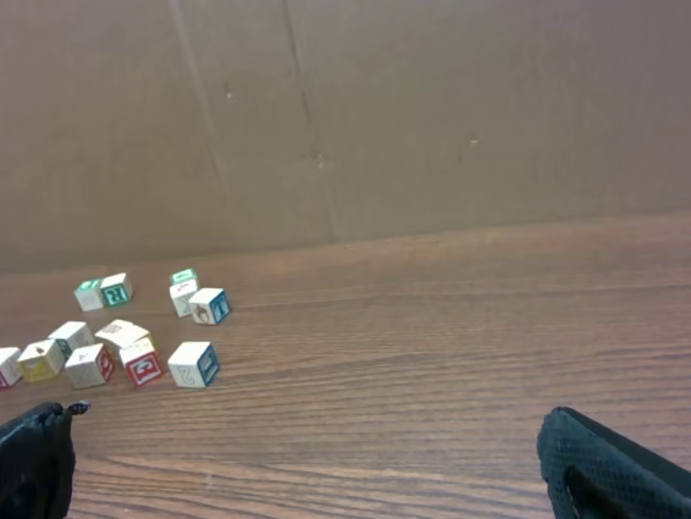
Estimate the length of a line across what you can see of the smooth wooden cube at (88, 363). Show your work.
Physical size: about 4.0 cm
Opposite edges: (85, 346), (93, 385)
Size in pixels = sqrt((93 - 85)^2 + (385 - 346)^2) = 40 px
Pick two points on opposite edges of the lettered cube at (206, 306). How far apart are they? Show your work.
Physical size: about 4.1 cm
Opposite edges: (190, 306), (228, 306)
Size in pixels = 228 - 190 = 38 px
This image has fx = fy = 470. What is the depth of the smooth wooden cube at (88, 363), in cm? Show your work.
Depth = focal length * physical size / size in pixels = 470 * 4.0 / 40 = 47.0 cm
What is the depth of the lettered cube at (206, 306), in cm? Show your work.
Depth = focal length * physical size / size in pixels = 470 * 4.1 / 38 = 50.7 cm
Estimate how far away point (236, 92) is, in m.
0.598
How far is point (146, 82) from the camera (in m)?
0.624
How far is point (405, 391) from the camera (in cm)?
36.4
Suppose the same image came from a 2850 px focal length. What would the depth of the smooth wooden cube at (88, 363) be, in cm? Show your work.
Depth = focal length * physical size / size in pixels = 2850 * 4.0 / 40 = 285.0 cm
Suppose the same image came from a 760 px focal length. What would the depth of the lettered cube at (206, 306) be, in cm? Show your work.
Depth = focal length * physical size / size in pixels = 760 * 4.1 / 38 = 82.0 cm
